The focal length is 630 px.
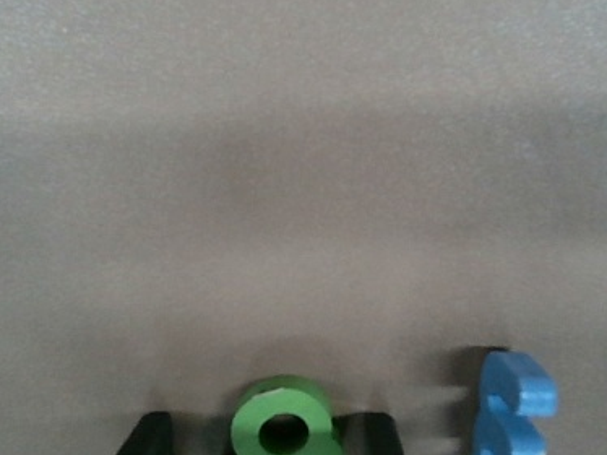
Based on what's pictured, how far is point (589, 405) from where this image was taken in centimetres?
15.0

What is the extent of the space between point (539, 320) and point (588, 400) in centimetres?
2.4

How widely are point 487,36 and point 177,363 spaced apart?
0.10 metres

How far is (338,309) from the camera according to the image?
0.14m

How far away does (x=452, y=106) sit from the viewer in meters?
0.14

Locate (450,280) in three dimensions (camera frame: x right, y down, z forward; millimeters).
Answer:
(34, 12, 144)

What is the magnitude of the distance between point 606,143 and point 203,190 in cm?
8.9

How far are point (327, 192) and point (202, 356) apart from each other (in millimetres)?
49

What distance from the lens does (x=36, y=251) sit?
14.3 centimetres

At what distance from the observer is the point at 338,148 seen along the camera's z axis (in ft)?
0.45

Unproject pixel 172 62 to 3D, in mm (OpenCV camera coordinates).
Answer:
(-28, -35, 135)

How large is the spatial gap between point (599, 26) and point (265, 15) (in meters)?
0.07

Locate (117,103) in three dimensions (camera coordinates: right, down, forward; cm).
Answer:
(-4.0, -2.7, 13.7)

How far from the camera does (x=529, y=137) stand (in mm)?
137

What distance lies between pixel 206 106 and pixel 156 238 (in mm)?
32

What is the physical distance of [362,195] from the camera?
140 mm

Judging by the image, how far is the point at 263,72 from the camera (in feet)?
0.44

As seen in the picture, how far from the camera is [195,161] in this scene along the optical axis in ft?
0.46
